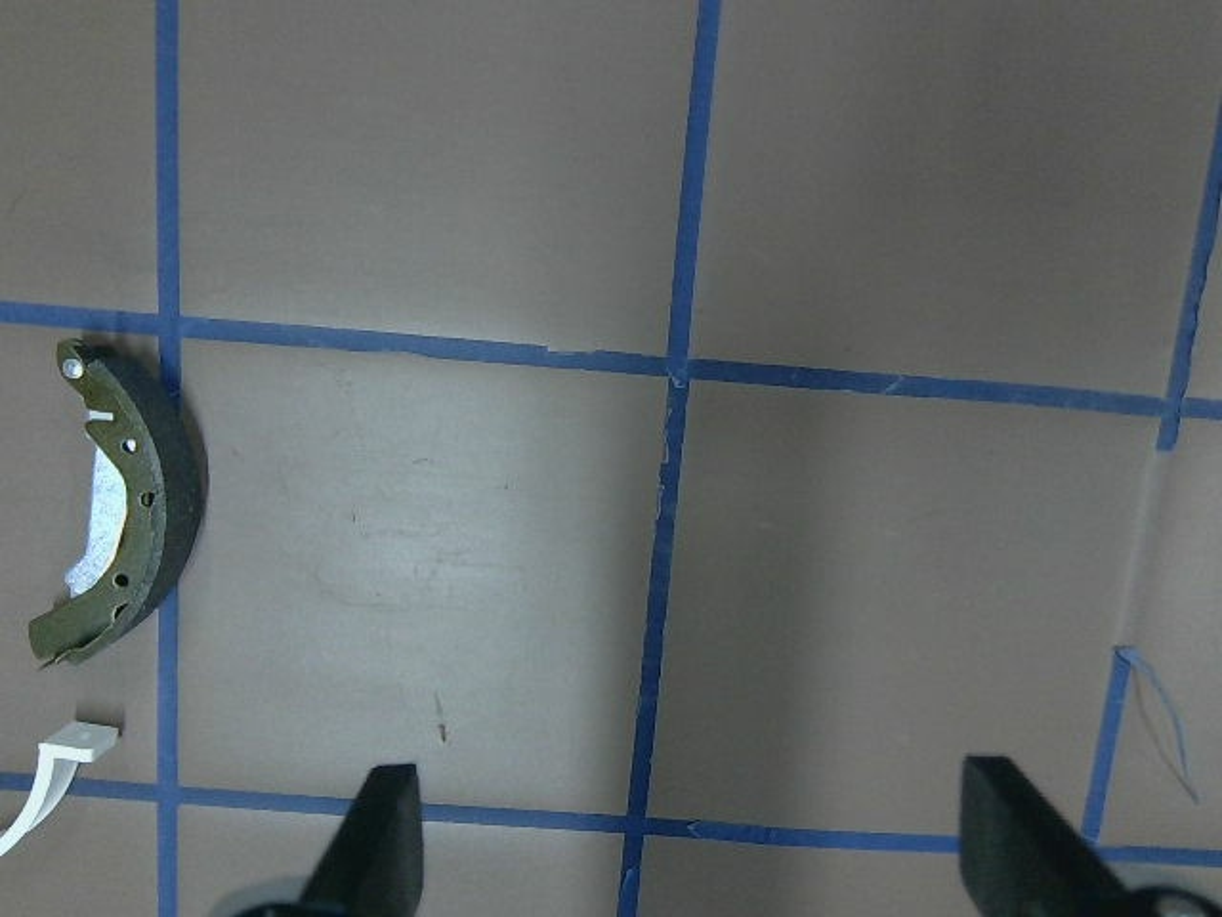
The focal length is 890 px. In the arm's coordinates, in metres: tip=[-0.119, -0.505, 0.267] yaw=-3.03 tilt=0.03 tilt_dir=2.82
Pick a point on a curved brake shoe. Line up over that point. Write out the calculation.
Curved brake shoe: pixel (134, 425)
Where the gripper would land: (630, 509)
Offset right in the picture ≈ -0.220 m
Offset up in the picture ≈ 0.048 m
Picture right, in the arm's axes = (cos(yaw), sin(yaw)) = (cos(-3.03), sin(-3.03)) = (-0.994, -0.111)
Picture up, in the arm's axes = (-sin(yaw), cos(yaw)) = (0.111, -0.994)
Move = offset right × picture right + offset up × picture up = -0.220 × (-0.994, -0.111) + 0.048 × (0.111, -0.994) = (0.224, -0.023) m
Target = tip + move = (-0.119, -0.505) + (0.224, -0.023) = (0.105, -0.528) m
Distance to move = √(0.224² + (-0.023)²) = 0.225 m
Lined up before moving (within 0.02 m)? 0.225 ≥ 0.02, so no
